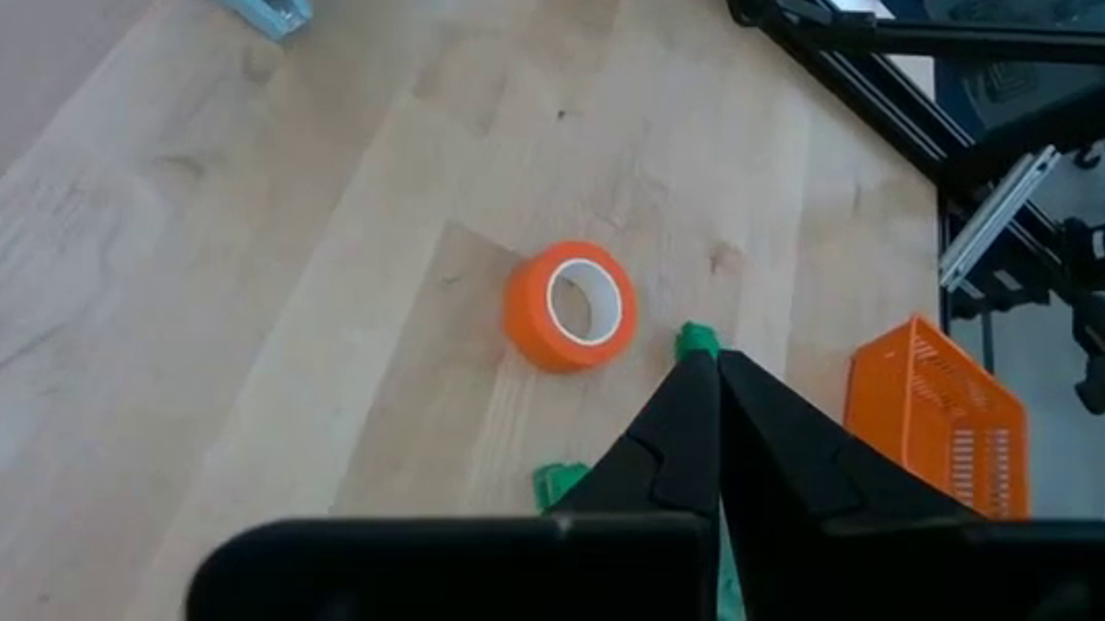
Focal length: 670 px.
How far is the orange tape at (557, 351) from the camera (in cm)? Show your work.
True span ≈ 6.4 cm
Edge pixels: (515, 343), (625, 275)
Span in pixels = √((625 − 515)² + (343 − 275)²) = 129 px
Depth = focal length × true span ÷ span in pixels = 670 × 6.4 ÷ 129 = 33.2 cm
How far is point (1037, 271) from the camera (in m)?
0.743
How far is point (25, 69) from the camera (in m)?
0.231
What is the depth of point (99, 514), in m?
0.209
